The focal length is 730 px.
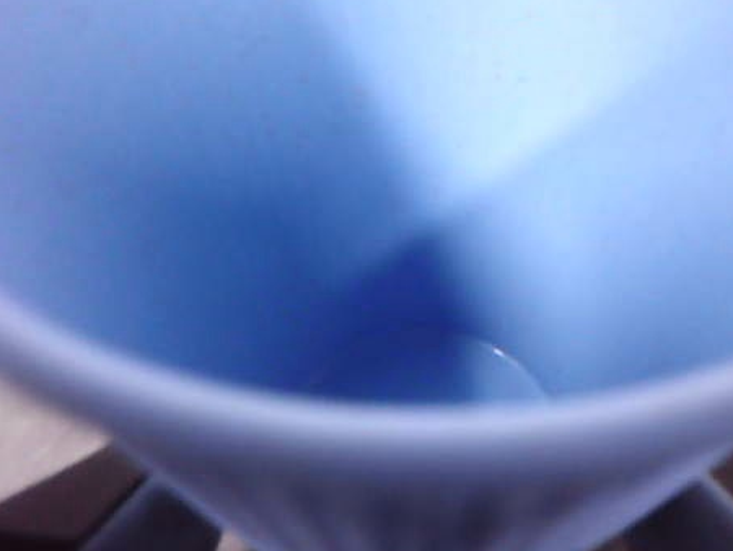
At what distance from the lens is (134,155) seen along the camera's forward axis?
0.291 ft

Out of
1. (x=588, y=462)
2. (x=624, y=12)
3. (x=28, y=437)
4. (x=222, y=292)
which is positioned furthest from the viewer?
(x=28, y=437)

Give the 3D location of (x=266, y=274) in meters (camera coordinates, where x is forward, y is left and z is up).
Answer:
(0.117, 0.016, 0.000)

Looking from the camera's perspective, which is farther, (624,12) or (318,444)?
(624,12)

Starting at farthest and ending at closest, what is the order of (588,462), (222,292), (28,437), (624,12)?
(28,437), (222,292), (624,12), (588,462)

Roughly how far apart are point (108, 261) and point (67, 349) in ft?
0.046

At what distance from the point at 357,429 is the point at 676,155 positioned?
5.3cm

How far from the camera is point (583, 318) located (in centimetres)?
11.4

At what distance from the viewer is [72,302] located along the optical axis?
8.3 cm

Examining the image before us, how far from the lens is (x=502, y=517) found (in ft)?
0.228

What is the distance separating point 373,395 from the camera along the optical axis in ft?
0.454

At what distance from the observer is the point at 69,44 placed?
0.260ft

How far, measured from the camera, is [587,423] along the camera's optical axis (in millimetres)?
63

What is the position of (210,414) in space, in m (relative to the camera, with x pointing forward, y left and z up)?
(0.069, 0.014, -0.013)

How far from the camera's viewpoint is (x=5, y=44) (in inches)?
2.91

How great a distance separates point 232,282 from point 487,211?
43 mm

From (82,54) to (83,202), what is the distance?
0.016 m

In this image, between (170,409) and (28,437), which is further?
(28,437)

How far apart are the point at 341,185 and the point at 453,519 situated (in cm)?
6.1

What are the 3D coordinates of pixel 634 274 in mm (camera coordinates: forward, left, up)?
(99, -37, 0)

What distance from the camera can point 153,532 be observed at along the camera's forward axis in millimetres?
83

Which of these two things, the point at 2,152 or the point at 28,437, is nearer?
the point at 2,152
